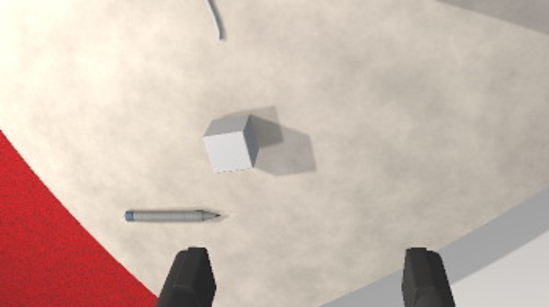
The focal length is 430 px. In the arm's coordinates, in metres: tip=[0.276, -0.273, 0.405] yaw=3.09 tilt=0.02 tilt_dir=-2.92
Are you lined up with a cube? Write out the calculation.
Cube: pixel (231, 144)
Going straight down, the gripper lands at: (317, 36)
Offset right in the image: about -0.090 m
Offset up in the image: about -0.100 m
Image right, in the arm's axes = (cos(yaw), sin(yaw)) = (cos(3.09), sin(3.09)) = (-0.999, 0.052)
Image up, in the arm's axes = (-sin(yaw), cos(yaw)) = (-0.052, -0.999)
Move = offset right * image right + offset up * image up = -0.090 * (-0.999, 0.052) + (-0.100) * (-0.052, -0.999) = (0.095, 0.095) m
New position = tip + move = (0.276, -0.273) + (0.095, 0.095) = (0.371, -0.178) m
Length of the move = sqrt(0.095^2 + 0.095^2) = 0.134 m
Lined up (within 0.02 m)? 0.134 >= 0.02, so no
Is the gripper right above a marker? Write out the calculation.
Marker: pixel (168, 215)
Going straight down, the gripper lands at: (317, 36)
Offset right in the image: about -0.194 m
Offset up in the image: about -0.217 m
Image right, in the arm's axes = (cos(yaw), sin(yaw)) = (cos(3.09), sin(3.09)) = (-0.999, 0.052)
Image up, in the arm's axes = (-sin(yaw), cos(yaw)) = (-0.052, -0.999)
Move = offset right * image right + offset up * image up = -0.194 * (-0.999, 0.052) + (-0.217) * (-0.052, -0.999) = (0.205, 0.207) m
New position = tip + move = (0.276, -0.273) + (0.205, 0.207) = (0.481, -0.066) m
Length of the move = sqrt(0.205^2 + 0.207^2) = 0.291 m
Lined up (within 0.02 m)? 0.291 >= 0.02, so no
